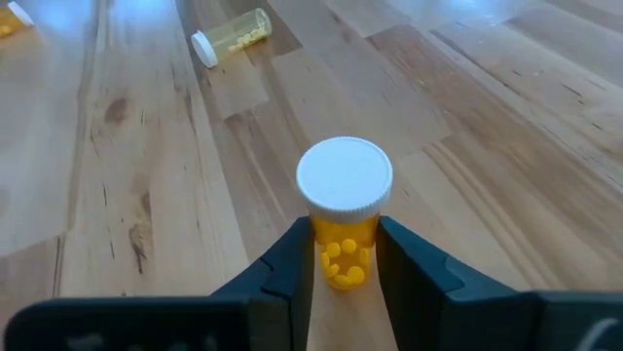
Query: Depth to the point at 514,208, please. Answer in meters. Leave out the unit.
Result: 0.143
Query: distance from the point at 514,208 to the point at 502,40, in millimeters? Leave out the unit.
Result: 138
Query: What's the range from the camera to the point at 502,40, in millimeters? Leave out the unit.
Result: 217
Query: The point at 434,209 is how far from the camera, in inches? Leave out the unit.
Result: 5.8
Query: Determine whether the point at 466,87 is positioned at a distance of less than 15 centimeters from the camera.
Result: No
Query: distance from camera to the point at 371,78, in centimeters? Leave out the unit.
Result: 21.4
